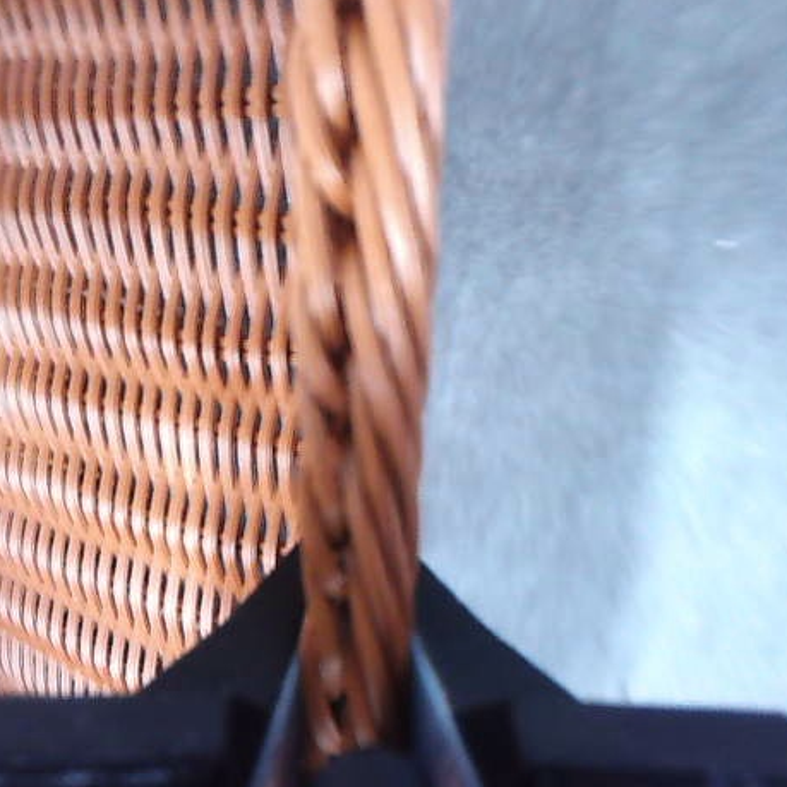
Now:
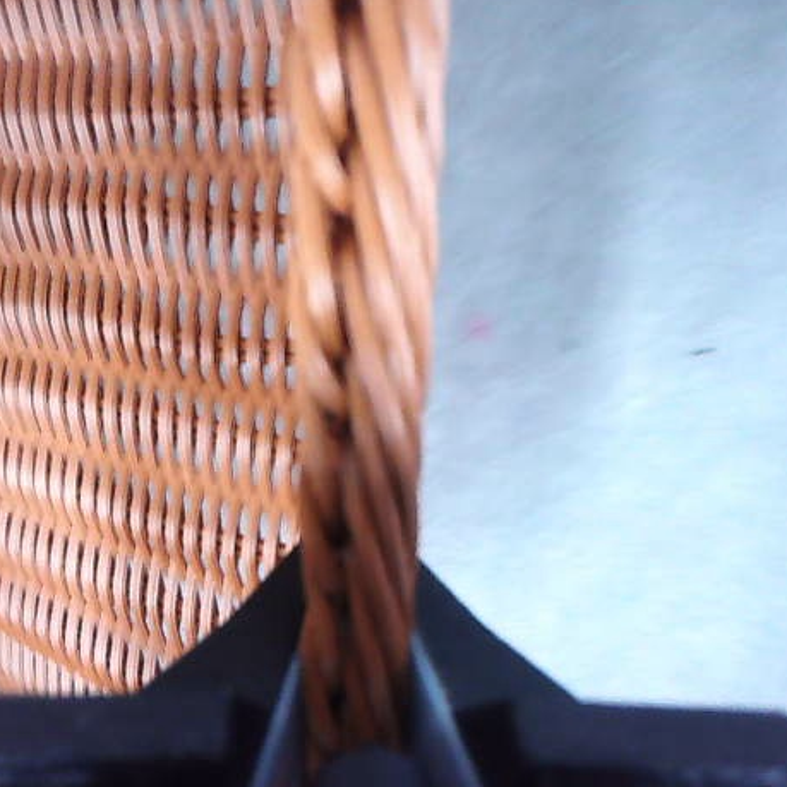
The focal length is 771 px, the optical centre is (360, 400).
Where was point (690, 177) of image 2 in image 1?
out of view
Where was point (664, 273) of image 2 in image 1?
out of view
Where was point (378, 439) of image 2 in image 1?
moved
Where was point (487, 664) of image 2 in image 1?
on the gripper
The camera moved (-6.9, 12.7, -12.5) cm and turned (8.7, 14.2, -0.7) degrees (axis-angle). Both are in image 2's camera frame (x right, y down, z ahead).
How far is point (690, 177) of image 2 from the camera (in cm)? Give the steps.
Same point in image 1: out of view, so can't triangulate
Depth: about 30.8 cm
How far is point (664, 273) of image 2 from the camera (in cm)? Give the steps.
Same point in image 1: out of view, so can't triangulate
Depth: about 31.3 cm
